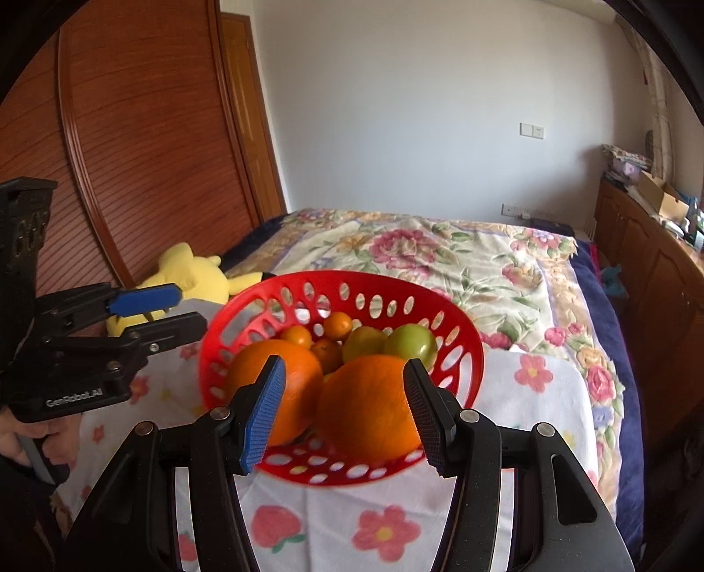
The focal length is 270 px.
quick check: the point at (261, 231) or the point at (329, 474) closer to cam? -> The point at (329, 474).
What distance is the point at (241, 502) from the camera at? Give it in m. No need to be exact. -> Approximately 0.19 meters.
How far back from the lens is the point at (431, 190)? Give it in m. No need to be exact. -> Approximately 1.78 meters.
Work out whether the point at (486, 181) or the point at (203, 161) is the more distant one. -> The point at (486, 181).
